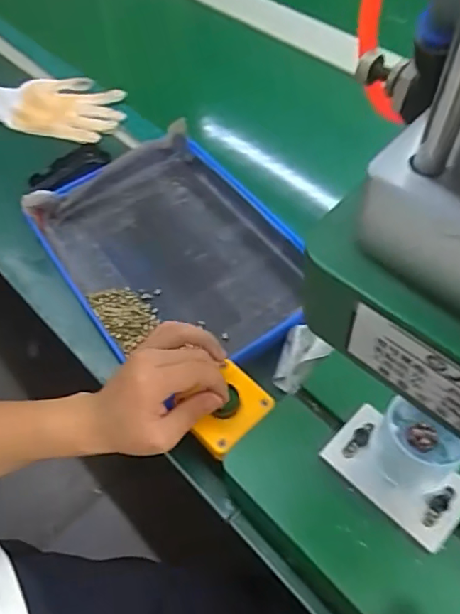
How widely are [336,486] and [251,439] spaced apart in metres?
0.074

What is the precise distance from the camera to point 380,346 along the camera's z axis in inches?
7.30

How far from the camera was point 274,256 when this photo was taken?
622 mm

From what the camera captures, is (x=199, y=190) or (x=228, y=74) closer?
(x=199, y=190)

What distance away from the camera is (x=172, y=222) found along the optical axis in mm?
658

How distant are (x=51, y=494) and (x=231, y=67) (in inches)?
49.63

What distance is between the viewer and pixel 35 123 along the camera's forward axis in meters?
0.778

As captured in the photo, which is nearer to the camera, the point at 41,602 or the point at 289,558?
the point at 289,558

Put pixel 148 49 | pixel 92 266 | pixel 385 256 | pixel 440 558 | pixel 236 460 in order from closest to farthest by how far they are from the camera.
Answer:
pixel 385 256
pixel 440 558
pixel 236 460
pixel 92 266
pixel 148 49

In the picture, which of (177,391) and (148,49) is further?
(148,49)

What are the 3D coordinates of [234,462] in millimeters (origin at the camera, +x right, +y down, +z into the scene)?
(3, 126, 441)

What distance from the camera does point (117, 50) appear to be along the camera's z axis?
1641mm

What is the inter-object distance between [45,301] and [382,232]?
1.700 ft

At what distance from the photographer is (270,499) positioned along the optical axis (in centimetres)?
42.6

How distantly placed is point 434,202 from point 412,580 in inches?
12.60

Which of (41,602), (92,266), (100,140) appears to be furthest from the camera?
(100,140)

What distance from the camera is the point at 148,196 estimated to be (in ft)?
2.228

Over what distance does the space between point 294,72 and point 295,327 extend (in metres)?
1.217

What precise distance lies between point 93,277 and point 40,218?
0.353ft

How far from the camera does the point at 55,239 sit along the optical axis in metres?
0.648

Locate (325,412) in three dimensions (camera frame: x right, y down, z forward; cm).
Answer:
(7.9, 8.7, 45.7)

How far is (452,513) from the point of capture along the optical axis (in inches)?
15.65

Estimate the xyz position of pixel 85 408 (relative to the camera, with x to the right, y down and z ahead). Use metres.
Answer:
(-0.129, 0.089, 0.470)
